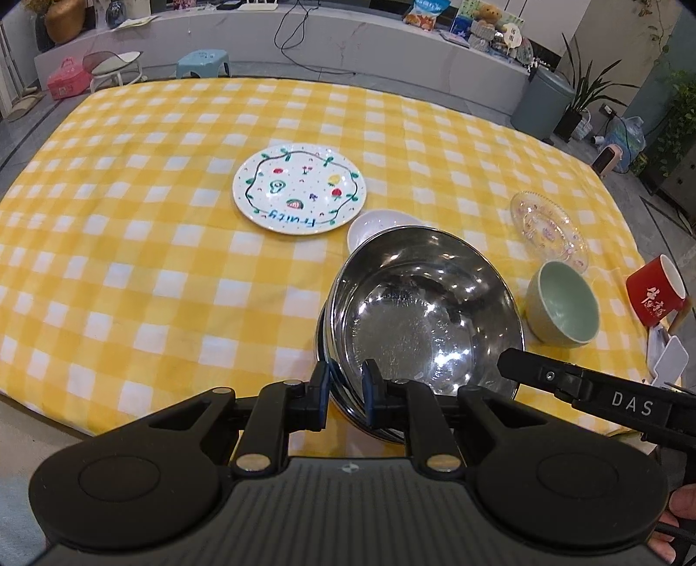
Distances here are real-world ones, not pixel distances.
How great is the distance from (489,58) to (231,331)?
6.092 feet

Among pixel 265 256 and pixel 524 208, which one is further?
pixel 524 208

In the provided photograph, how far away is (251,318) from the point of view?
274 mm

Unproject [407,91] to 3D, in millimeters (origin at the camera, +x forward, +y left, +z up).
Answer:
(1453, -304, 1041)

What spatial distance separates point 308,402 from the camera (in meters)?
0.100

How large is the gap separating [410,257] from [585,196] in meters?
0.512

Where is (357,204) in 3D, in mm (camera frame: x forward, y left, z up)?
(349, -8, 94)

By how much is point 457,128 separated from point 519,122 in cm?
140.0

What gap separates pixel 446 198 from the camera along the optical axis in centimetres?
40.2

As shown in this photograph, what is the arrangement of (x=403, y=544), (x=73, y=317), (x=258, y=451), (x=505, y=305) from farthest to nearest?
(x=73, y=317)
(x=505, y=305)
(x=258, y=451)
(x=403, y=544)

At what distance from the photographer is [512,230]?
401 mm

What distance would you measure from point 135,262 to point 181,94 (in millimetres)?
370

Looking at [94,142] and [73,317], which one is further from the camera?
[94,142]

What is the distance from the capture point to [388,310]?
204 mm

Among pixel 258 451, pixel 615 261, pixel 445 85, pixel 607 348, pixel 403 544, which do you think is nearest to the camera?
pixel 403 544

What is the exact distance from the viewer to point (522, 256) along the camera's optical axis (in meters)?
0.379

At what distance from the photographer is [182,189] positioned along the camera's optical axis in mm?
334

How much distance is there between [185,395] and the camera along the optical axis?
0.229 m

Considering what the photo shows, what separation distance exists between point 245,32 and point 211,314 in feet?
5.571

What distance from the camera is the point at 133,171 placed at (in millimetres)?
337

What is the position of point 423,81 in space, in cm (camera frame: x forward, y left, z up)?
(148.2, -40.2, 114.2)

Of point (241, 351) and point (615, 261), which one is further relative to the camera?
point (615, 261)

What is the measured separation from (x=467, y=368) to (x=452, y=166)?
1.148 ft
